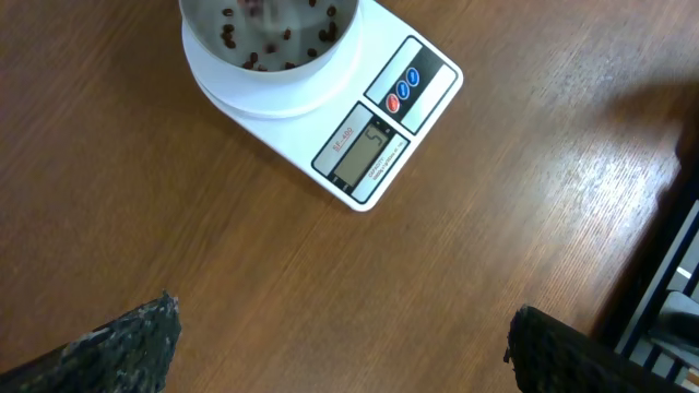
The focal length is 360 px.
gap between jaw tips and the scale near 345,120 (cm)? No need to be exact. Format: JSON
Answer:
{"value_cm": 22}
